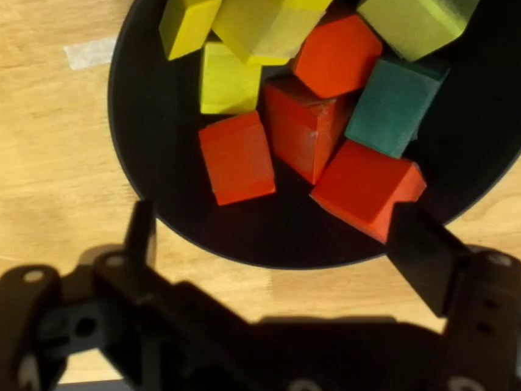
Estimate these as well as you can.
Side to side, the width of the green block at (395,108) is about three centimetres.
The physical length of the green block at (395,108) comes to roughly four centimetres.
The z-distance from the camera to the green block at (395,108) is twenty centimetres.
The red block at (365,185) appears at a camera distance of twenty-one centimetres.
